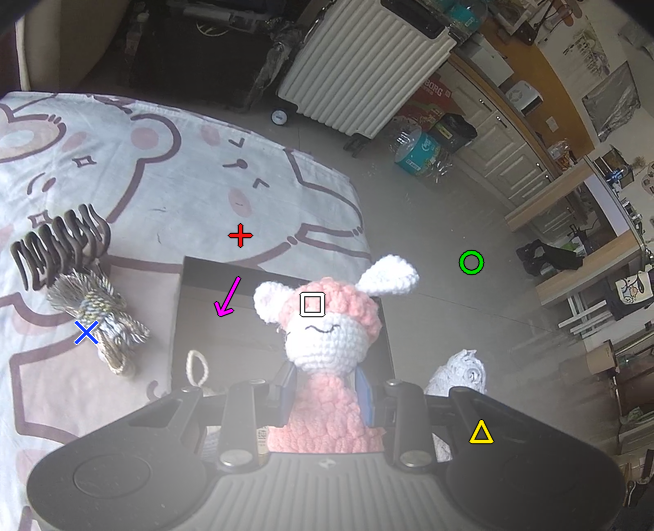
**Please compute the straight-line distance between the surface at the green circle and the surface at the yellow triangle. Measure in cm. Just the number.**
112.7

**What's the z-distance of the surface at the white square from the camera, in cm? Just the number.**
14.8

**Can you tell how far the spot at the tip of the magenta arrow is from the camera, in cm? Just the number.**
28.3

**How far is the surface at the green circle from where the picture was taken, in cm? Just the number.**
105.7

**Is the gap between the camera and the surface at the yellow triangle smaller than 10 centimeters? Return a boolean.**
True

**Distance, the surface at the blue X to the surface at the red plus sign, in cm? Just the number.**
20.5

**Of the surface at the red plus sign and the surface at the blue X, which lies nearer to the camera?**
surface at the blue X

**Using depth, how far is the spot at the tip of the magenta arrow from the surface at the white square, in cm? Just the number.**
16.5

